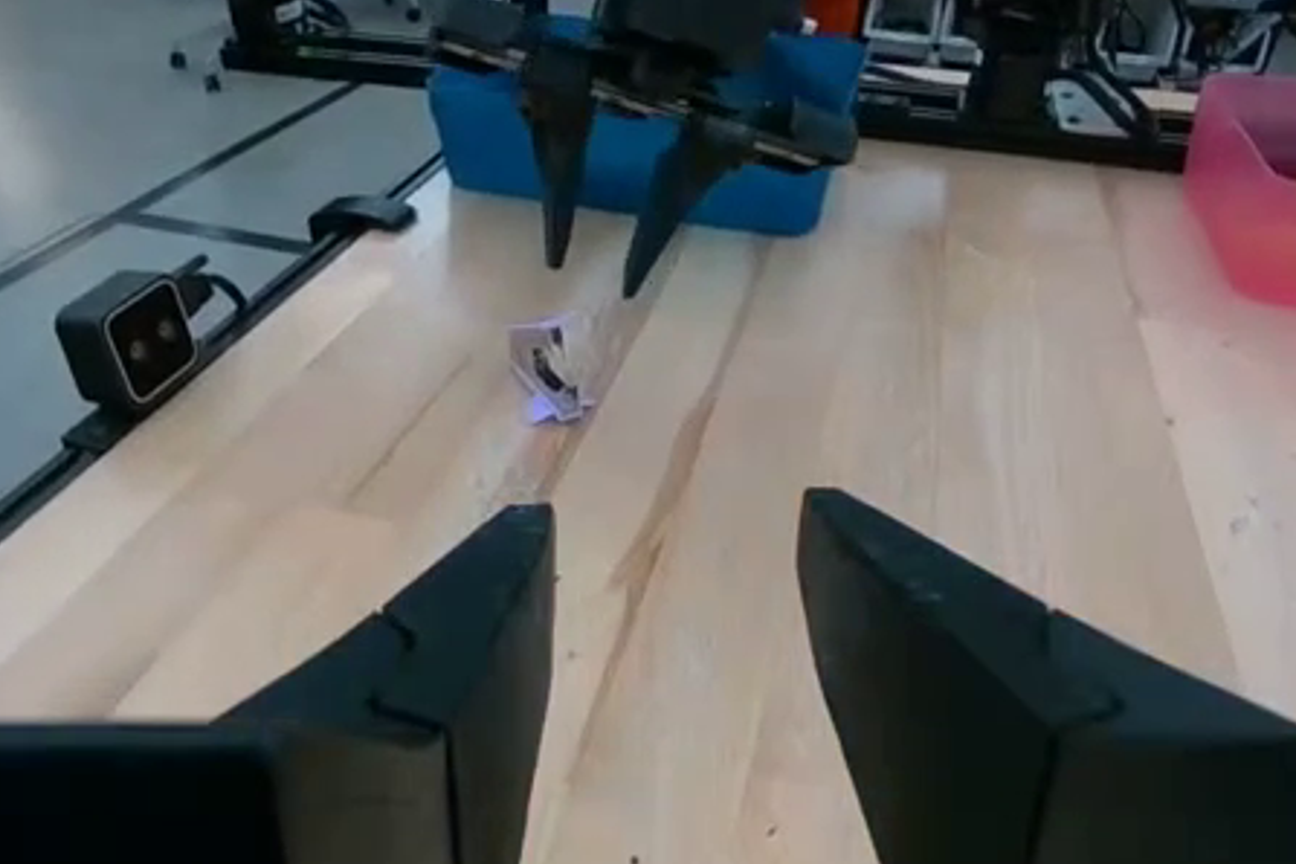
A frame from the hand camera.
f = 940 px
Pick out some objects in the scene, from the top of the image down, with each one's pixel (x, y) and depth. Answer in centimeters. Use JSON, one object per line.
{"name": "black device", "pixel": [352, 213], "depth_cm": 56.3}
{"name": "black device", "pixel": [129, 343], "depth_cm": 39.1}

